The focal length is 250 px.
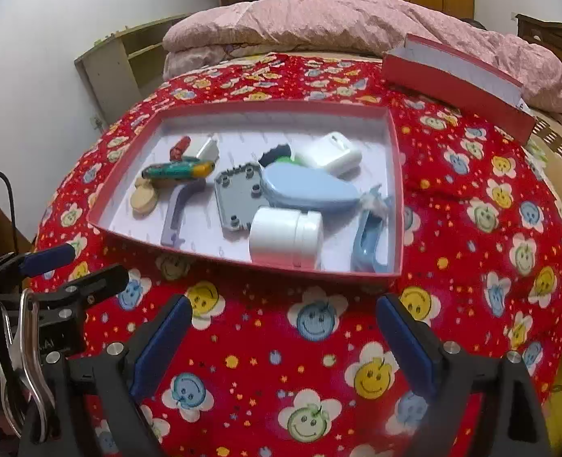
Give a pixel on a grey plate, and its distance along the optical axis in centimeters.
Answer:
[238,193], 21.5 centimeters

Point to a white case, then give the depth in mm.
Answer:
(331, 153), 203 mm

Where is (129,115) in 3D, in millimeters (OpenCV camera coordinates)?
(-318, -236, 415)

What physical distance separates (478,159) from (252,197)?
251 mm

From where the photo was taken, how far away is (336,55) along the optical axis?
56.2cm

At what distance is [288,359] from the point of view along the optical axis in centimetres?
15.1

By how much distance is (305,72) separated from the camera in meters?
0.417

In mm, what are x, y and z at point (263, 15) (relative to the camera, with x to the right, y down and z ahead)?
(-60, -682, 584)

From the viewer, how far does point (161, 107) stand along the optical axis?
389 mm

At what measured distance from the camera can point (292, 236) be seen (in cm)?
15.0

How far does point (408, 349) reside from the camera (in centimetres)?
7.4

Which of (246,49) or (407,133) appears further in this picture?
(246,49)

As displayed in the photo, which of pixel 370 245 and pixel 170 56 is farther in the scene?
pixel 170 56

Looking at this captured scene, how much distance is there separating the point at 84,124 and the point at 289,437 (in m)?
1.686

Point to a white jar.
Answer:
(285, 234)

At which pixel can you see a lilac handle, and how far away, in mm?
[178,207], 208 mm

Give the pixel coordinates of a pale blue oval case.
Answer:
[309,189]

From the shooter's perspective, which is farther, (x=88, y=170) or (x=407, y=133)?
(x=88, y=170)

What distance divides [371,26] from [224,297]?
76.6cm

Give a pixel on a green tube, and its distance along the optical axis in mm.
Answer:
[175, 170], 210 mm

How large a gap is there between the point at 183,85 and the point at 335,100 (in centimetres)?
38.8

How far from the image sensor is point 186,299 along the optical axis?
0.350 ft

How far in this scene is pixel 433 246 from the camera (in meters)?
0.171
